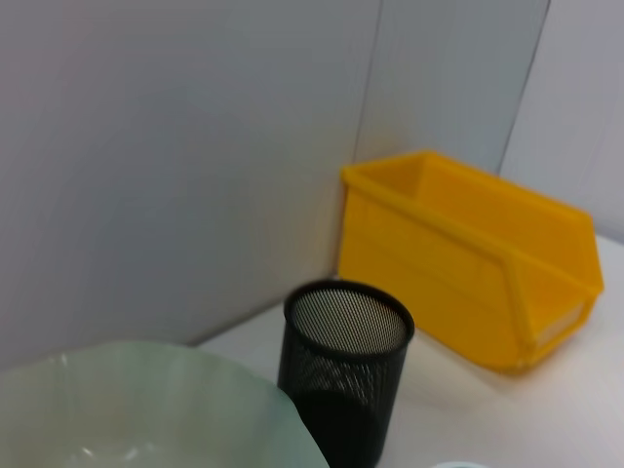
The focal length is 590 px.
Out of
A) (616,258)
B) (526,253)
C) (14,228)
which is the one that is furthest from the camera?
(616,258)

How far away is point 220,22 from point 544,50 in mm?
576

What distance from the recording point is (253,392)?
1.222 ft

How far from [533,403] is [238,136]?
1.035 feet

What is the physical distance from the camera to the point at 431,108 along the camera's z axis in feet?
2.121

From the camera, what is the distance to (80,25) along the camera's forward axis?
12.46 inches

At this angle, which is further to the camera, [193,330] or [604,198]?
[604,198]

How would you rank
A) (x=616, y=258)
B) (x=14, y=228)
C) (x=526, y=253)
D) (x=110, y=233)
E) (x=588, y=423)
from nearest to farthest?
(x=14, y=228) → (x=110, y=233) → (x=588, y=423) → (x=526, y=253) → (x=616, y=258)

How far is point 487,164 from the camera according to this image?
33.07 inches

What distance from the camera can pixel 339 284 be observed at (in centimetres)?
40.5

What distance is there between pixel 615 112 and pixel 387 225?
1.422 ft

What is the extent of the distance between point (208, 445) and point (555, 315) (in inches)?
11.62

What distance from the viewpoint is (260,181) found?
0.475 metres

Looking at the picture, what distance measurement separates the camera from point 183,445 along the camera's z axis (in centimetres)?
38.5

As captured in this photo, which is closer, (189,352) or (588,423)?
(189,352)

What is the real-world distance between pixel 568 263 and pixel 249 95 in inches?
13.06

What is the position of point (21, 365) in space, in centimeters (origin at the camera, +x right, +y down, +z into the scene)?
(-17.6, 8.0, 37.2)

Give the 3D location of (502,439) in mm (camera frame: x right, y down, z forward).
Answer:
(144, 149, 440)

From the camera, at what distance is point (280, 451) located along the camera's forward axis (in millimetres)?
354

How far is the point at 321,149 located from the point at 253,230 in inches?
3.77

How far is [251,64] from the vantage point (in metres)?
0.418

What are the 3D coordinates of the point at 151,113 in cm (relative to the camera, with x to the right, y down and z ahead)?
(-9.6, -7.7, 37.2)

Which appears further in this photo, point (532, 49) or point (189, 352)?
point (532, 49)
